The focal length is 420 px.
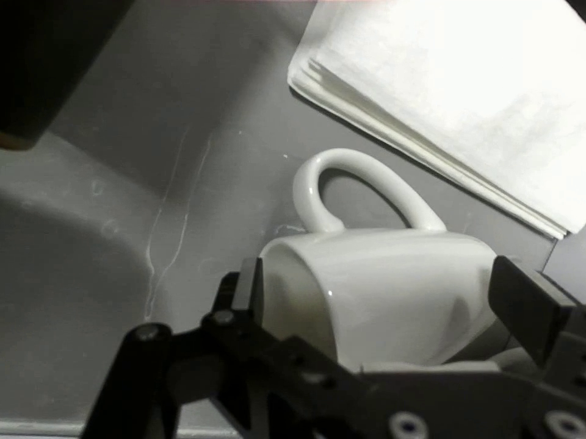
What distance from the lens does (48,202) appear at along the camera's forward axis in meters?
0.16

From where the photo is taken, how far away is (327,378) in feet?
0.28

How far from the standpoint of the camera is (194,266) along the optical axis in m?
0.19

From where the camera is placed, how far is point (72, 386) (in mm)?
181

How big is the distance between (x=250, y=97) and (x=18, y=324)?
13.0cm

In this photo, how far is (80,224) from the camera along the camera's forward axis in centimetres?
16.4

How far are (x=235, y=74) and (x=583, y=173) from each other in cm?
19.5

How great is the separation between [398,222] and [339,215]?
1.39 inches

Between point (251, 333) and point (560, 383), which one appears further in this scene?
point (251, 333)

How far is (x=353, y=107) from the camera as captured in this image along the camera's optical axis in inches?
7.02

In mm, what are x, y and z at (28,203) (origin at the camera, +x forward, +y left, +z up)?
(156, 98, 6)

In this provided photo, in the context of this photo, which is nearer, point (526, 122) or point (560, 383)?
point (560, 383)

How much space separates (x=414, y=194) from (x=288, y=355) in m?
0.14

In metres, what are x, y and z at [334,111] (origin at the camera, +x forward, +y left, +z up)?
(0.182, -0.018, 0.047)

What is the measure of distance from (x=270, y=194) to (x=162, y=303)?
0.224 feet

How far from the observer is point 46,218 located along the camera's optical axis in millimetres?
159

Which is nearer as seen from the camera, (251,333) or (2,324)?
(251,333)

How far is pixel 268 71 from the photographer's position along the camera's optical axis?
0.17 metres

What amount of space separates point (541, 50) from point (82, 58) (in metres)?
0.20

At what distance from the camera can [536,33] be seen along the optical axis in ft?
0.63

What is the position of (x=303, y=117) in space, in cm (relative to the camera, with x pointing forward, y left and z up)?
(18.4, -0.5, 4.5)

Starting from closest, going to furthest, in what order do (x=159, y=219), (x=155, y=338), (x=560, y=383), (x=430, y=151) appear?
1. (x=560, y=383)
2. (x=155, y=338)
3. (x=159, y=219)
4. (x=430, y=151)

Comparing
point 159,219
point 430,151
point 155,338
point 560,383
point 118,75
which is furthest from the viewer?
point 430,151
